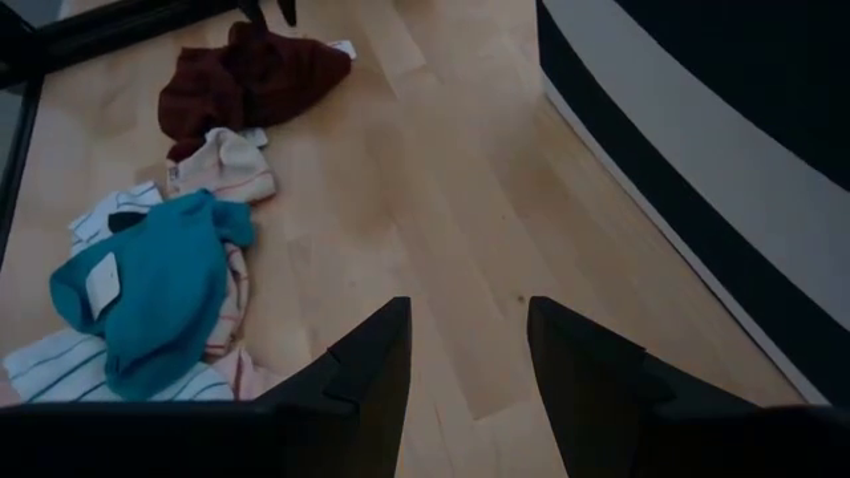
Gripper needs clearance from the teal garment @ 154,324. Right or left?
right
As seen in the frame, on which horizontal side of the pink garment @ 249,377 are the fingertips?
right
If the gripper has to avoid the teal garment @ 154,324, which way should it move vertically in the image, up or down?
up
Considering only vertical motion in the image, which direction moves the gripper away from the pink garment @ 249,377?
up
